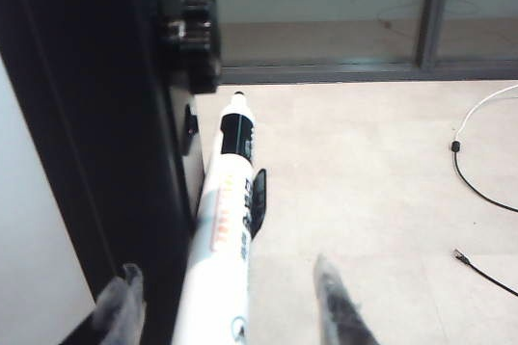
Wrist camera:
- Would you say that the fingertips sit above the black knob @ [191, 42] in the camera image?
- no
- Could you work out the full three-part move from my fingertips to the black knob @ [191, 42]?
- left: 0.3 inches, up: 1.8 inches and forward: 0.9 inches
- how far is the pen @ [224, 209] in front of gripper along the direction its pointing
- 0.9 inches
